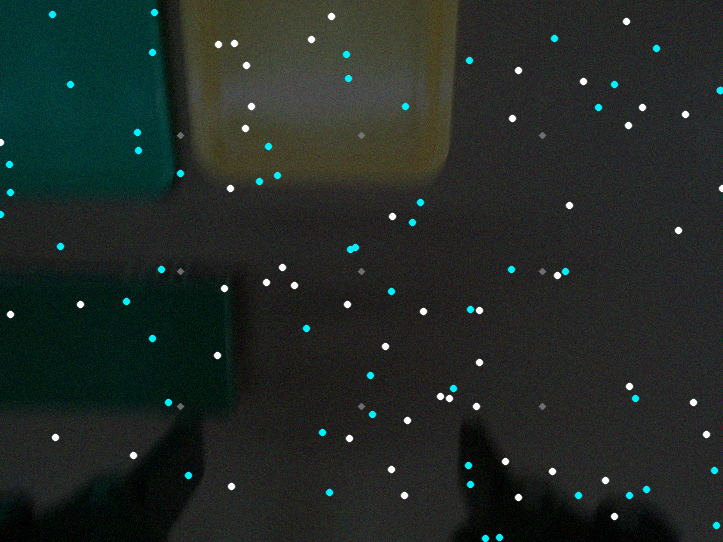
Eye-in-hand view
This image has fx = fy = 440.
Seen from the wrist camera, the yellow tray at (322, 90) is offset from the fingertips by 30 mm to the left.
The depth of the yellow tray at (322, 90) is 461 mm.
